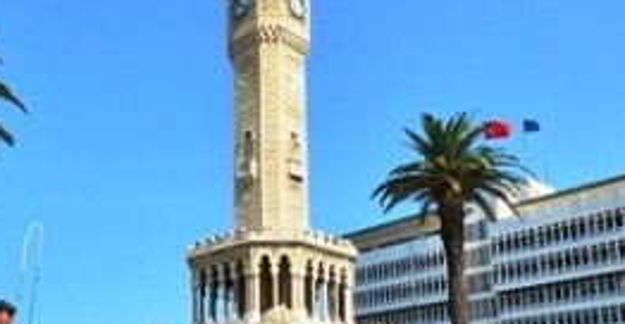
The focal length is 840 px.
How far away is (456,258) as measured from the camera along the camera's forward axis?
33528mm

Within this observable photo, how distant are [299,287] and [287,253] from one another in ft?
5.84

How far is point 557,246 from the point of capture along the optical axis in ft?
262

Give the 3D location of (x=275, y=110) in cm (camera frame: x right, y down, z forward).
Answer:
(-200, -261, 4401)

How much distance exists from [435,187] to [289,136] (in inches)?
417

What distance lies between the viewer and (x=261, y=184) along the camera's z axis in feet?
141

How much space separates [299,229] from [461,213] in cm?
994

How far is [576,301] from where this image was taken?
77.2m

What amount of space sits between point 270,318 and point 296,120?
39.5 feet

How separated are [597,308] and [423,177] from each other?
46.0 metres

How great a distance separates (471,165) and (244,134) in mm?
13498

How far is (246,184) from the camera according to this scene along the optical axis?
4380cm

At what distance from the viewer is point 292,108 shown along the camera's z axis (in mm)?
44887

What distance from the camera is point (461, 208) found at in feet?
118

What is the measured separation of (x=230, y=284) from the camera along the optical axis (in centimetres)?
4349

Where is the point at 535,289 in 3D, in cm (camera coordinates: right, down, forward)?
(2096, 1222, 8132)

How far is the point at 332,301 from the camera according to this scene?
44790 mm

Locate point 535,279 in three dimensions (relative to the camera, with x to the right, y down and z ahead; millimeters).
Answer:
(20912, 11296, 81206)
